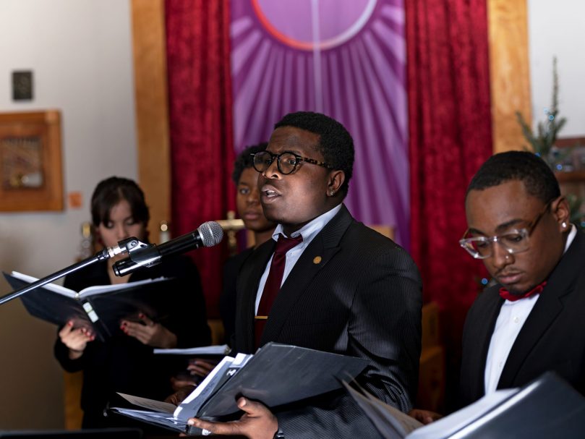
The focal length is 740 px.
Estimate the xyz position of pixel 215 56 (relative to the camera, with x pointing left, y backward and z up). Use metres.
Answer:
(0.54, -5.22, 1.15)

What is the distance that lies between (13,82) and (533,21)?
12.1 ft

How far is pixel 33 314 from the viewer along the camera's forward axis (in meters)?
2.87

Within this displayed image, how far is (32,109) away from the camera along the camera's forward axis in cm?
536

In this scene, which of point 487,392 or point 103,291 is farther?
point 103,291

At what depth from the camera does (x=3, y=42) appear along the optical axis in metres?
5.36

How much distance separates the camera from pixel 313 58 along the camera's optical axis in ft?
17.2

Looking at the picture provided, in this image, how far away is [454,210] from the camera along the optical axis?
5.07m

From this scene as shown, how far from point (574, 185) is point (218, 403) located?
12.6 ft

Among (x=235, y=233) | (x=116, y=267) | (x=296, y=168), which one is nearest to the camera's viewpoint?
(x=116, y=267)

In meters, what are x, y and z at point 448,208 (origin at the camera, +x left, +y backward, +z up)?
(-1.07, -5.09, 0.07)

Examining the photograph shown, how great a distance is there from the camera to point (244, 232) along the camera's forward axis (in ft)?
17.4

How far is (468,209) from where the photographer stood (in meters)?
1.89

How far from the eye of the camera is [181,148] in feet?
17.3

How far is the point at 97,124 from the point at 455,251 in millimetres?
2678

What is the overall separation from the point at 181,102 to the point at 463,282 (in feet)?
7.66

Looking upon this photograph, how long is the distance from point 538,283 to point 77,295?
1552 millimetres

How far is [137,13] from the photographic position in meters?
5.26

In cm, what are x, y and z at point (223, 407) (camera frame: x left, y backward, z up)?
(17, -184, -47)

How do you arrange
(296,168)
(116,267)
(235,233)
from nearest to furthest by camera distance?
(116,267) < (296,168) < (235,233)

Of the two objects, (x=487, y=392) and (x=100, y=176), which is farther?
(x=100, y=176)

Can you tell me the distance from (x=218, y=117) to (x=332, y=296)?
3.33 metres
